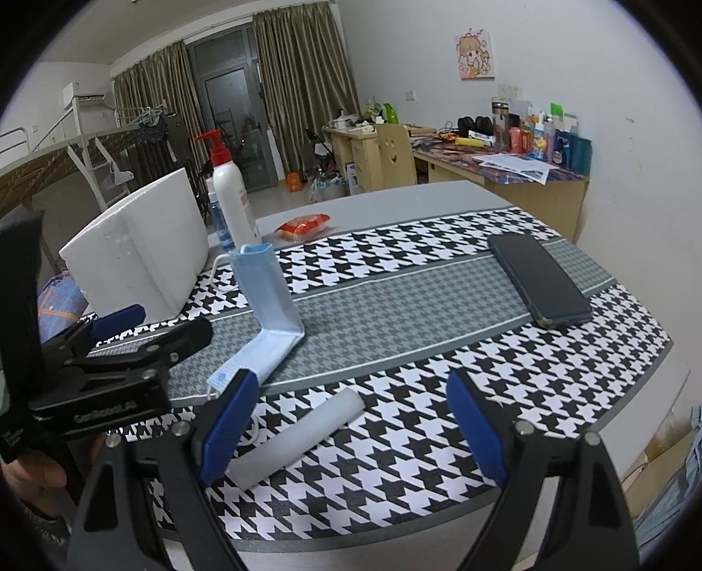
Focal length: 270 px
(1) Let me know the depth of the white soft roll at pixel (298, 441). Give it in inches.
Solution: Close to 6.2 inches.
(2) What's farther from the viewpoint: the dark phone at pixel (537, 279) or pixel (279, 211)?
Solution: I'd go with pixel (279, 211).
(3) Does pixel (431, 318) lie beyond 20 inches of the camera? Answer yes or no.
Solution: no
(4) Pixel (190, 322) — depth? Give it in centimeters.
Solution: It's 13.6 centimeters away.
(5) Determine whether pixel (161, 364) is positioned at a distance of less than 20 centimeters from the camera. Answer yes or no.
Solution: yes
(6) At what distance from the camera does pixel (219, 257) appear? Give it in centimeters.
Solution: Around 40.7 centimeters.
